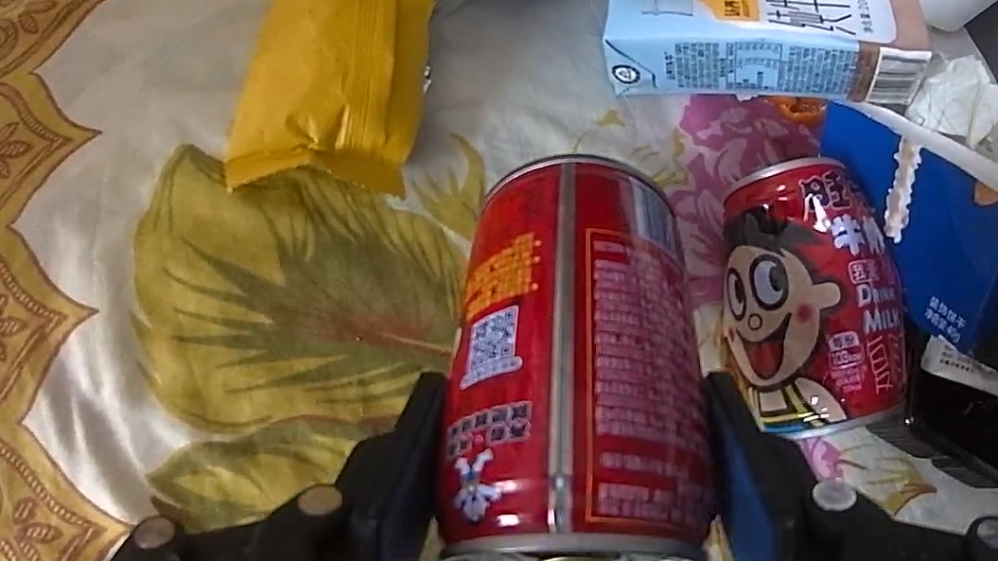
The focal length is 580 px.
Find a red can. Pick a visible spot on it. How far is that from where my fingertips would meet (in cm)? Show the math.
Where the fingertips would meet: at (572, 393), depth ≈ 13.1 cm
Red can: at (575, 484), depth ≈ 7.8 cm
Ahead = object depth - fingertip depth = 7.8 - 13.1 = -5.3 cm
Right of the fingertips ≈ 0.1 cm
Down from the fingertips ≈ 0.0 cm
Straight-line distance = sqrt(ahead^2 + right^2 + down^2) = sqrt((-5.3)^2 + 0.1^2 + 0.0^2) = 5.3 cm
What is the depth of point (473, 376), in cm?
9.4
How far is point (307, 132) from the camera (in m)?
0.154
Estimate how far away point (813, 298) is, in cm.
16.7
